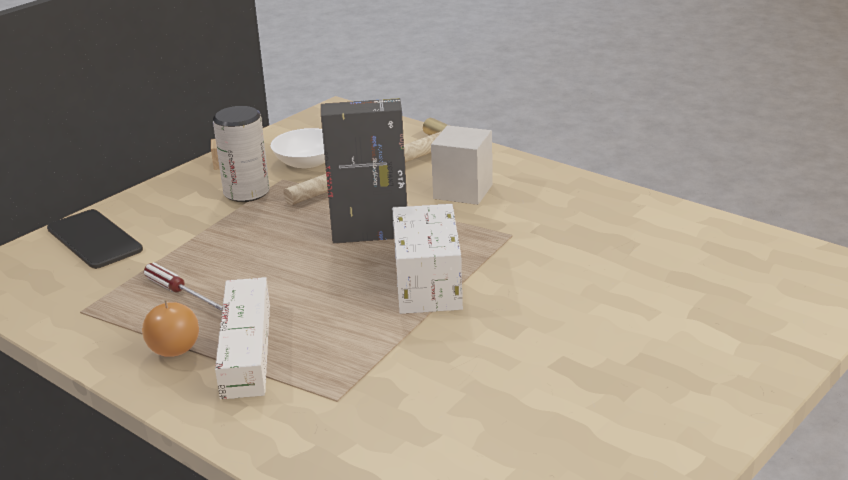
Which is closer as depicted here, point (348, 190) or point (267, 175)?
point (348, 190)

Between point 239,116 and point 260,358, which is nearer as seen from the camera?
point 260,358

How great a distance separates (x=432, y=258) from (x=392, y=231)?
0.645ft

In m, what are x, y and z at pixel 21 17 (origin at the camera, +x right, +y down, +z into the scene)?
(-0.589, -0.326, 1.684)

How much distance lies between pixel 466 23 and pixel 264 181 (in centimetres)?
346.8

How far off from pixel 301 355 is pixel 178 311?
0.473 ft

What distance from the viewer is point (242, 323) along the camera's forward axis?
1.272 meters

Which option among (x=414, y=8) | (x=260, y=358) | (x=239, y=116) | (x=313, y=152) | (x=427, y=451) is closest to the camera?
(x=427, y=451)

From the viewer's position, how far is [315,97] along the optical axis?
14.061 ft

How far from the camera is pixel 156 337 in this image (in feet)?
4.134

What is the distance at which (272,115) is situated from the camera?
13.619 feet

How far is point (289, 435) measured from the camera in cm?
116.4

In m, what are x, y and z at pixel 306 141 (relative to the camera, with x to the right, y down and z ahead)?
(-0.180, -0.151, 1.764)

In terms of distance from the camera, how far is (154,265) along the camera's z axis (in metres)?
1.435

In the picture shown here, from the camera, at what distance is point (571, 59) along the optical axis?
452.1 cm

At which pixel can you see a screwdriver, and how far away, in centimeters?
(173,282), 140.1 centimeters

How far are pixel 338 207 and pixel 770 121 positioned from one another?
2782 mm

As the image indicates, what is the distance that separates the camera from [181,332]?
1.263 m
